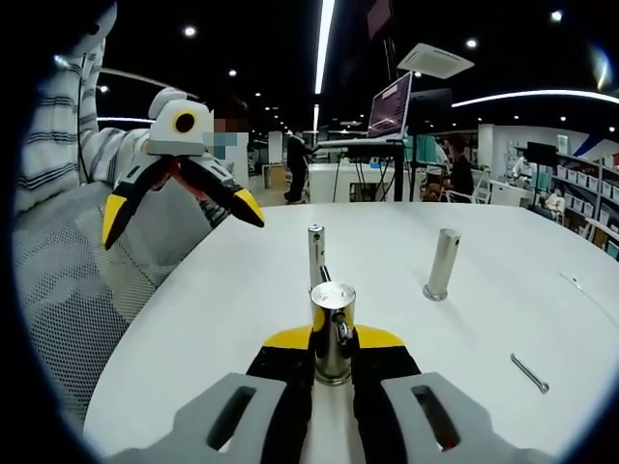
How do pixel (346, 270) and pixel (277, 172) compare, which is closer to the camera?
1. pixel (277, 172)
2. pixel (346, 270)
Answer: 2
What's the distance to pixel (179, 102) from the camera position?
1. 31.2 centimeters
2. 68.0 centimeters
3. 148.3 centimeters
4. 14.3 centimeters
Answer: 4
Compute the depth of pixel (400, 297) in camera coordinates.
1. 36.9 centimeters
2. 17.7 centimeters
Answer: 2
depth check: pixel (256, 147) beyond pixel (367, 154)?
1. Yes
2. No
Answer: 1
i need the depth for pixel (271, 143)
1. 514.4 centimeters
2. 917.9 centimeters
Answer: 1
